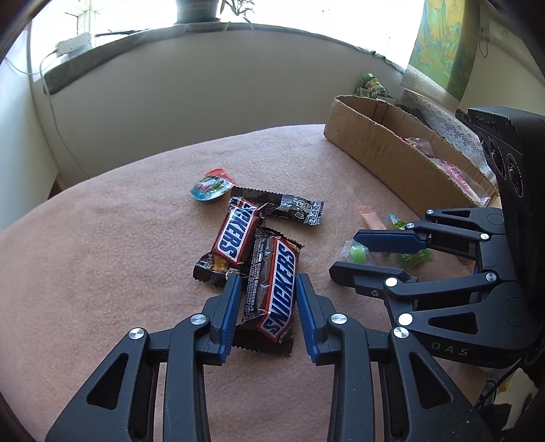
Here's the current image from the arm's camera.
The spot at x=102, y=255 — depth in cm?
12.9 centimeters

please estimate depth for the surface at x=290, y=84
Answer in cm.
60.8 centimeters

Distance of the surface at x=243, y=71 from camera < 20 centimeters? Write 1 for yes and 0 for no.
0

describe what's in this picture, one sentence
Black robot grippers reach over a pinkish-beige table with dark-wrapped snack bars and other small wrapped items, next to an open cardboard box.

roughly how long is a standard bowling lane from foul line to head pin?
About 18 m (60 ft)

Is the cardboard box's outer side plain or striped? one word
Plain

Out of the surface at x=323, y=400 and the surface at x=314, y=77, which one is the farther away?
the surface at x=314, y=77

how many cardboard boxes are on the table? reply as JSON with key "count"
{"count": 1}

